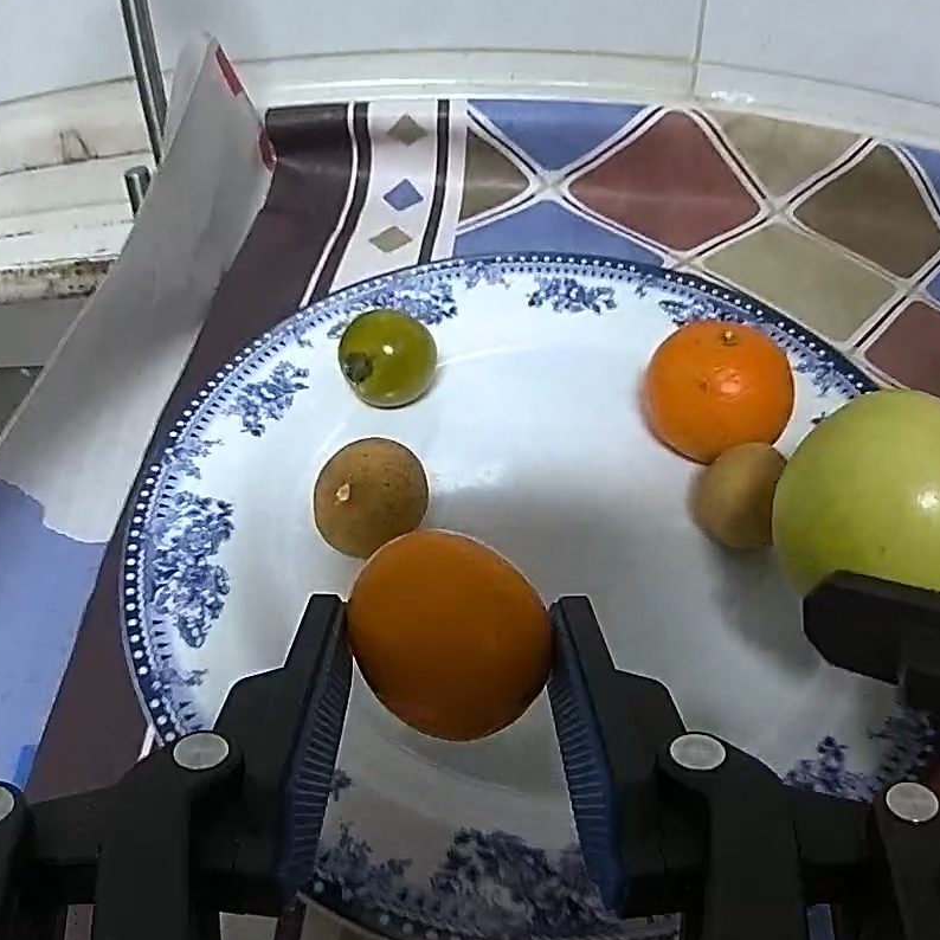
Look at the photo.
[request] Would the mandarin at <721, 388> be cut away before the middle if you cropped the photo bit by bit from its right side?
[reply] yes
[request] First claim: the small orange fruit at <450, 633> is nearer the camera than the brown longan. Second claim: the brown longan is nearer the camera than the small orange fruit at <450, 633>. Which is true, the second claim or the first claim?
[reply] the first claim
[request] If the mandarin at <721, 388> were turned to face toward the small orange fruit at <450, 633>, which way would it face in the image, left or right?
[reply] left
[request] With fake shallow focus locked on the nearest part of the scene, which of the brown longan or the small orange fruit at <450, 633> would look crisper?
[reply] the small orange fruit
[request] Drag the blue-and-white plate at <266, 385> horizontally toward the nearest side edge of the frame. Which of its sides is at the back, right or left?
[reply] right
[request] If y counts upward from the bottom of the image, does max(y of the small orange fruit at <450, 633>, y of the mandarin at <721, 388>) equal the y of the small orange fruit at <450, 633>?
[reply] no
